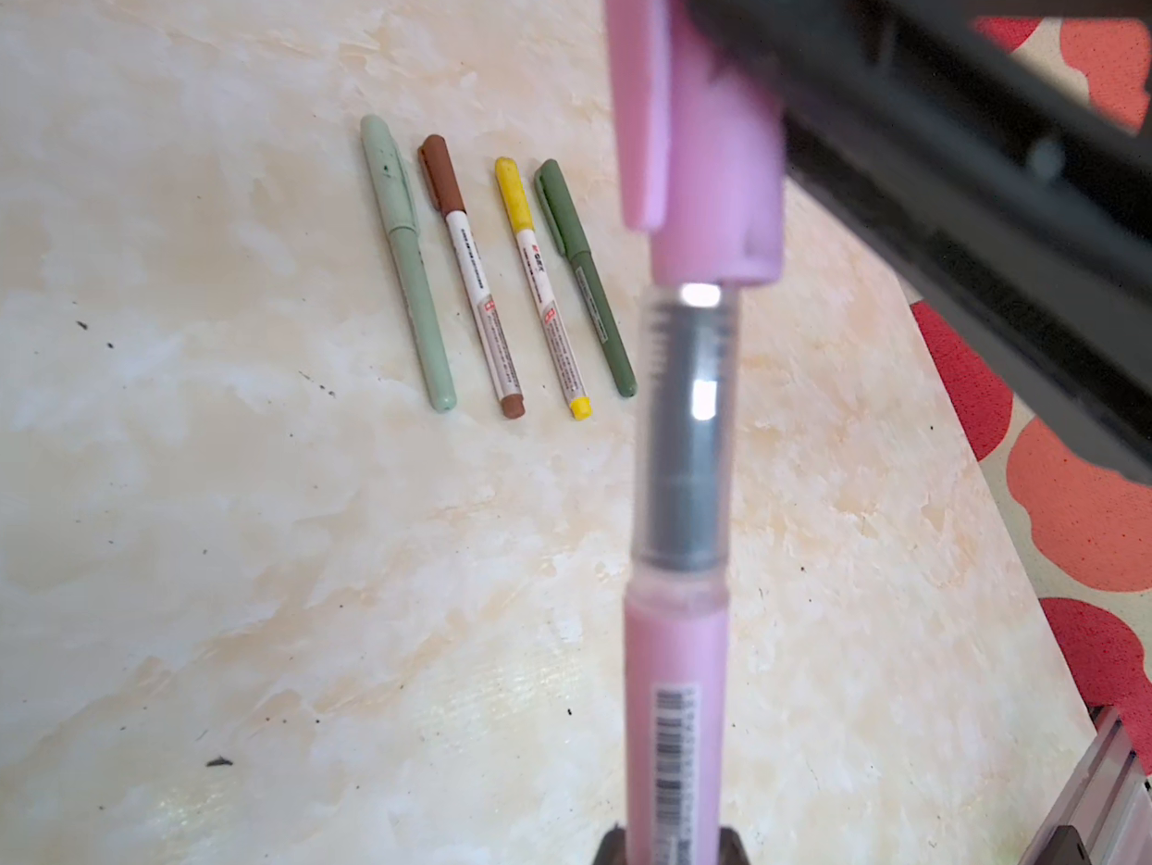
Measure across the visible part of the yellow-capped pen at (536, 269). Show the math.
True span ≈ 14.3 cm
Edge pixels: (502, 157), (582, 418)
Apparent span = √((582 − 502)² + (418 − 157)²) = 273 px
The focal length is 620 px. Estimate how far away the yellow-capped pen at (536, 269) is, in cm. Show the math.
Depth = focal length × true span / apparent span = 620 × 14.3 / 273 = 32.5 cm
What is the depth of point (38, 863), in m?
0.155
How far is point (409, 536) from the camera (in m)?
0.242
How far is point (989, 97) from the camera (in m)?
0.049
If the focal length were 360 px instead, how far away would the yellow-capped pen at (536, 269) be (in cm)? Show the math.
Depth = focal length × true span / apparent span = 360 × 14.3 / 273 = 18.9 cm
